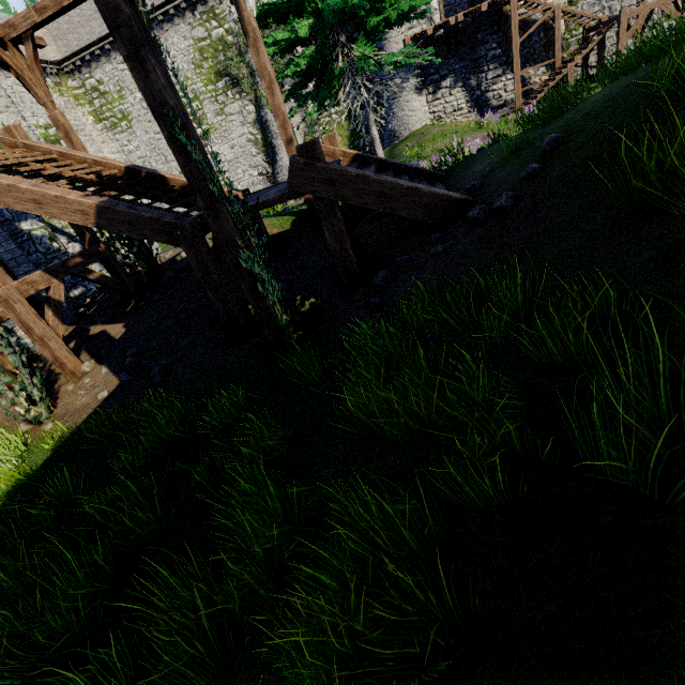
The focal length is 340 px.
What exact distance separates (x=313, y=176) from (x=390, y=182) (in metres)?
1.30

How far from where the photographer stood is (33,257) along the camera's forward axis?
11.6 meters

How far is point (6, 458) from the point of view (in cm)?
620

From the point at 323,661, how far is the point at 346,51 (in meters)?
13.6

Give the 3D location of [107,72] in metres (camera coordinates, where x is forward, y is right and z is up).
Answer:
(27.50, -18.86, 21.70)

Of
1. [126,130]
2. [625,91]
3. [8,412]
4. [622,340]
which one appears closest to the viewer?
[622,340]

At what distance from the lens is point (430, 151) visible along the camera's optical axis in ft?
47.9

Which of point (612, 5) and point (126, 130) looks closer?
point (612, 5)

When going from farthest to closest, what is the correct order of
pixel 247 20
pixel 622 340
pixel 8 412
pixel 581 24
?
pixel 581 24 > pixel 247 20 > pixel 8 412 > pixel 622 340

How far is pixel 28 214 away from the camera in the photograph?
11719mm

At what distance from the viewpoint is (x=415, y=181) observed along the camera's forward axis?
26.3 feet

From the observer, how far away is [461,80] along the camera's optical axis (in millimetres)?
23562

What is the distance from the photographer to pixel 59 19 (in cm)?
2556

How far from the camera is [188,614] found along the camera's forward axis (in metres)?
2.65

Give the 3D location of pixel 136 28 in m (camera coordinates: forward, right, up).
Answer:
(3.83, -2.30, 3.51)

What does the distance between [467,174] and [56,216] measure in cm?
820

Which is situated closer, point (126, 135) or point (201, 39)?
point (201, 39)

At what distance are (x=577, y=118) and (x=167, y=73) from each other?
5.36 metres

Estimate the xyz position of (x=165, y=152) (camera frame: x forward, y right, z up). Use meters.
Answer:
(30.38, -15.71, 16.85)

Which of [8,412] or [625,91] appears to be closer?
[625,91]

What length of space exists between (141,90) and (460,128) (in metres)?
19.9

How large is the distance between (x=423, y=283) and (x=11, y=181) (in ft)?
25.5

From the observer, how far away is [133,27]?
3.82 metres
